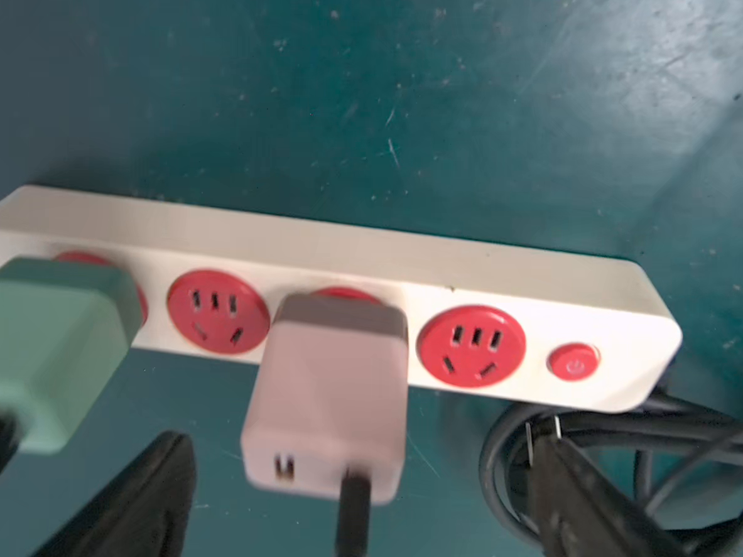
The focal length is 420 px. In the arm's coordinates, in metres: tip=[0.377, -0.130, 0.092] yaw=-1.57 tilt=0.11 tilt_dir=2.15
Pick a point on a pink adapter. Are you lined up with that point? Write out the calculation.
Pink adapter: pixel (330, 396)
Going straight down, the gripper lands at: (374, 350)
Gap right in the image: about -0.012 m
Gap up in the image: about -0.004 m
Image right, in the arm's axes = (cos(yaw), sin(yaw)) = (cos(-1.57), sin(-1.57)) = (0.001, -1.000)
Image up, in the arm's axes = (-sin(yaw), cos(yaw)) = (1.000, 0.001)
Move = gap right * image right + gap up * image up = -0.012 * (0.001, -1.000) + (-0.004) * (1.000, 0.001) = (-0.004, 0.012) m
Goal = tip + move = (0.377, -0.130) + (-0.004, 0.012) = (0.373, -0.118) m
Distance to move = sqrt((-0.004)^2 + 0.012^2) = 0.013 m
Lined up (within 0.02 m)? 0.013 < 0.02, so yes
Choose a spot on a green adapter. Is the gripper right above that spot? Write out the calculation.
Green adapter: pixel (9, 358)
Going straight down, the gripper lands at: (374, 350)
Gap right in the image: about -0.090 m
Gap up in the image: about 0.011 m
Image right, in the arm's axes = (cos(yaw), sin(yaw)) = (cos(-1.57), sin(-1.57)) = (0.001, -1.000)
Image up, in the arm's axes = (-sin(yaw), cos(yaw)) = (1.000, 0.001)
Move = gap right * image right + gap up * image up = -0.090 * (0.001, -1.000) + 0.011 * (1.000, 0.001) = (0.011, 0.090) m
Goal = tip + move = (0.377, -0.130) + (0.011, 0.090) = (0.388, -0.040) m
Distance to move = sqrt(0.011^2 + 0.090^2) = 0.091 m
Lined up (within 0.02 m)? 0.091 >= 0.02, so no
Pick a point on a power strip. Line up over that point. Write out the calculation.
Power strip: pixel (355, 260)
Going straight down, the gripper lands at: (374, 350)
Gap right in the image: about -0.009 m
Gap up in the image: about 0.009 m
Image right, in the arm's axes = (cos(yaw), sin(yaw)) = (cos(-1.57), sin(-1.57)) = (0.001, -1.000)
Image up, in the arm's axes = (-sin(yaw), cos(yaw)) = (1.000, 0.001)
Move = gap right * image right + gap up * image up = -0.009 * (0.001, -1.000) + 0.009 * (1.000, 0.001) = (0.009, 0.009) m
Goal = tip + move = (0.377, -0.130) + (0.009, 0.009) = (0.386, -0.121) m
Distance to move = sqrt(0.009^2 + 0.009^2) = 0.013 m
Lined up already (within 0.02 m)? 0.013 < 0.02, so yes
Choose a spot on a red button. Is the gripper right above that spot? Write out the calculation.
Red button: pixel (575, 362)
Going straight down, the gripper lands at: (374, 350)
Gap right in the image: about 0.067 m
Gap up in the image: about -0.020 m
Image right, in the arm's axes = (cos(yaw), sin(yaw)) = (cos(-1.57), sin(-1.57)) = (0.001, -1.000)
Image up, in the arm's axes = (-sin(yaw), cos(yaw)) = (1.000, 0.001)
Move = gap right * image right + gap up * image up = 0.067 * (0.001, -1.000) + (-0.020) * (1.000, 0.001) = (-0.020, -0.067) m
Goal = tip + move = (0.377, -0.130) + (-0.020, -0.067) = (0.357, -0.197) m
Distance to move = sqrt((-0.020)^2 + (-0.067)^2) = 0.070 m
Lined up (within 0.02 m)? 0.070 >= 0.02, so no
